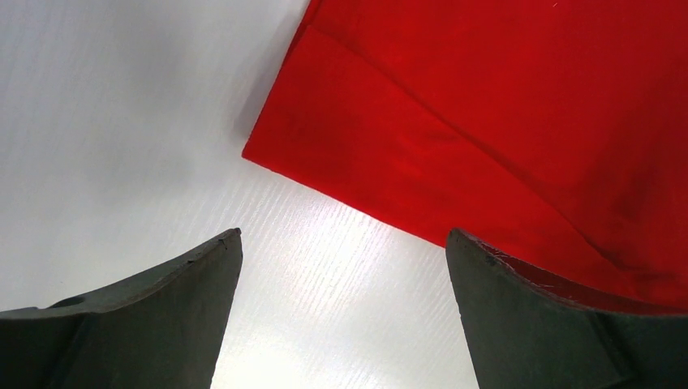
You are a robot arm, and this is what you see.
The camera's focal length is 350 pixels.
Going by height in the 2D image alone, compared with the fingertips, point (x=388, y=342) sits lower.
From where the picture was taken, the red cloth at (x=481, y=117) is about 19.8 centimeters away.
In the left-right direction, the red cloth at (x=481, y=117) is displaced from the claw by 7.9 centimeters right.
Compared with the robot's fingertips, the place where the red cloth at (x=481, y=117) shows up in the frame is higher.
